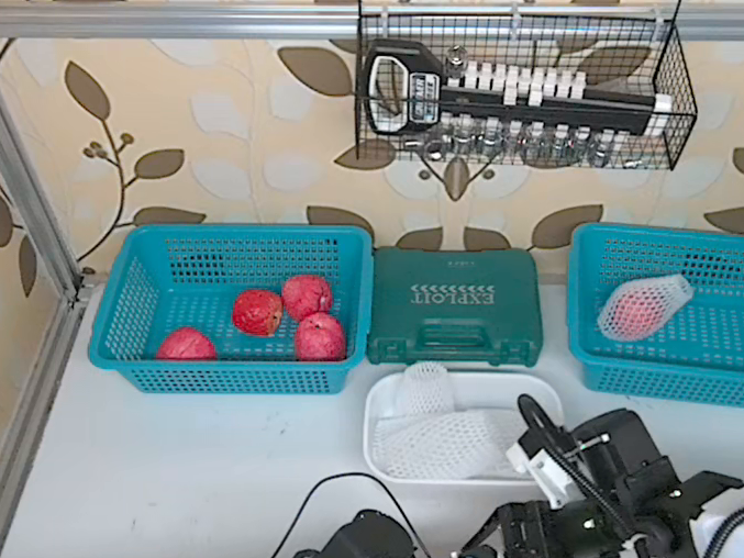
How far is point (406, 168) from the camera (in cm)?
111.7
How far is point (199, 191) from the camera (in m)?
1.146
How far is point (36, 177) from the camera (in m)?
1.130
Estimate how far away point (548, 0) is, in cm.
93.2
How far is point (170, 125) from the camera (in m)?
1.064
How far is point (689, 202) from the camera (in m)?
1.160
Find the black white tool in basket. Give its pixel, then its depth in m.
(472, 105), 0.859 m
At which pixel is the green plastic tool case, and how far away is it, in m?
(428, 305), 1.140 m
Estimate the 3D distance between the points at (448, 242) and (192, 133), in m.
0.397
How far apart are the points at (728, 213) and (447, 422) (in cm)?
55.7
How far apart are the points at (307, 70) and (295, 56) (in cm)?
2.5
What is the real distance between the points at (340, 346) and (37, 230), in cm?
49.2
